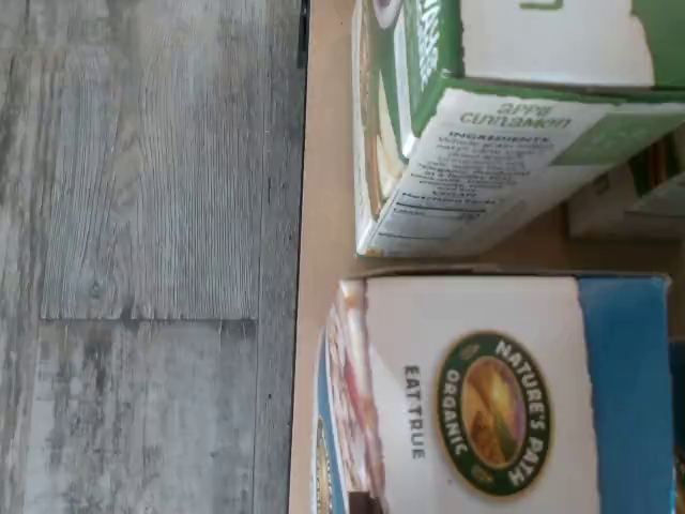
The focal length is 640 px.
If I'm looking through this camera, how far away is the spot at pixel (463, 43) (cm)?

13

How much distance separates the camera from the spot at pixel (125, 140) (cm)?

42

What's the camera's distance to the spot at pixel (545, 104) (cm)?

14

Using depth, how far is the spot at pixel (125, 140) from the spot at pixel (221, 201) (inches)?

3

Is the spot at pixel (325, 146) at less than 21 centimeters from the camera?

no

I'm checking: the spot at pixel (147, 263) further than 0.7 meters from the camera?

no

